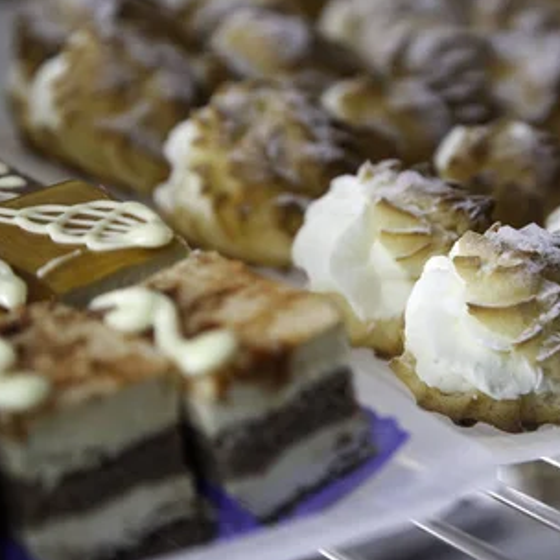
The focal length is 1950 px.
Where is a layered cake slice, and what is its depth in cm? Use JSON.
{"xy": [251, 378], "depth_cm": 46.0}
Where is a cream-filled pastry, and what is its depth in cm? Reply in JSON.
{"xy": [256, 168], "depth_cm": 59.8}
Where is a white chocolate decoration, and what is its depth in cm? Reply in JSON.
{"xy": [87, 223], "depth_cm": 53.1}
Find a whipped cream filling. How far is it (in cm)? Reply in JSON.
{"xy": [481, 347], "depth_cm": 50.8}
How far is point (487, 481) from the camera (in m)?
0.483
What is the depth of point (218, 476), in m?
0.464
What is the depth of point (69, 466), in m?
0.445
